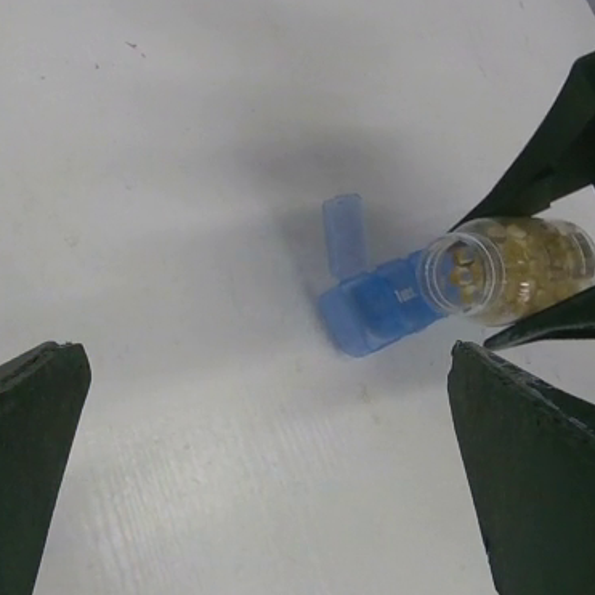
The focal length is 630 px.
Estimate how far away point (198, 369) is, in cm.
27.7
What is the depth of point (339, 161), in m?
0.379
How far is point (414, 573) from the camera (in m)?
0.299
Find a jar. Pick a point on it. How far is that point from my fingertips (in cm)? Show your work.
Where the fingertips would meet: at (262, 357), depth ≈ 14.9 cm
Jar: at (494, 273), depth ≈ 26.8 cm
Forward = object depth - fingertip depth = 26.8 - 14.9 = 11.9 cm
Right of the fingertips ≈ 9.9 cm
Down from the fingertips ≈ -2.1 cm
Straight-line distance = √(forward² + right² + down²) = √(11.9² + 9.9² + (-2.1)²) = 15.6 cm
